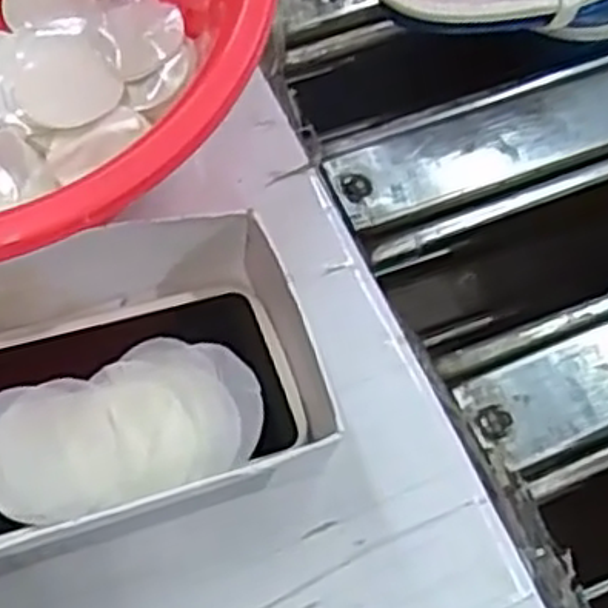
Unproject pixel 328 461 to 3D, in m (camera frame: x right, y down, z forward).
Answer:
(0.009, 0.063, 0.400)

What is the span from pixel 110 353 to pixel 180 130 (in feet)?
0.326

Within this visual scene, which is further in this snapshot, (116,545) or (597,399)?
(597,399)

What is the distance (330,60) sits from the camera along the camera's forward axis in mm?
553

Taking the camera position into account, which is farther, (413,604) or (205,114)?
(413,604)

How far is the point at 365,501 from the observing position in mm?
397

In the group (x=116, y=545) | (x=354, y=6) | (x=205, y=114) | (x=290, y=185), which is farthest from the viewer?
(x=354, y=6)

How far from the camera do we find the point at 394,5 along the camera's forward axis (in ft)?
1.606

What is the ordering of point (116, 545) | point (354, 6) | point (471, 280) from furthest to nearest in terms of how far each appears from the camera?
1. point (471, 280)
2. point (354, 6)
3. point (116, 545)

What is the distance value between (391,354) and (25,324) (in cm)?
15.9

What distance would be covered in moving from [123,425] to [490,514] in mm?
152

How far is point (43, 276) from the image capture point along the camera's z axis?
383 millimetres

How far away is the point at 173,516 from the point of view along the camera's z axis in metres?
0.385

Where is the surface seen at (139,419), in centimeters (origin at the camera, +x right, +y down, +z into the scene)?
(-6.3, 4.4, 36.7)

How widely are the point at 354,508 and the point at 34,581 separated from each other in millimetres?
127

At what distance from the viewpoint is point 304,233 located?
44.3cm

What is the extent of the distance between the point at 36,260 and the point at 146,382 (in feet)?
0.212

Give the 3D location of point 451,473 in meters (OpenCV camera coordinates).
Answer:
(0.060, 0.068, 0.406)

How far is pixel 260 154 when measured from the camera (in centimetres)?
45.6

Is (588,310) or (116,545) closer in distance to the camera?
(116,545)

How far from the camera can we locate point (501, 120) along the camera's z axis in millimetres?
525

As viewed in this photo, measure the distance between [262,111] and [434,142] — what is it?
104 millimetres

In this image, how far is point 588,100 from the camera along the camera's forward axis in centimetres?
53.4
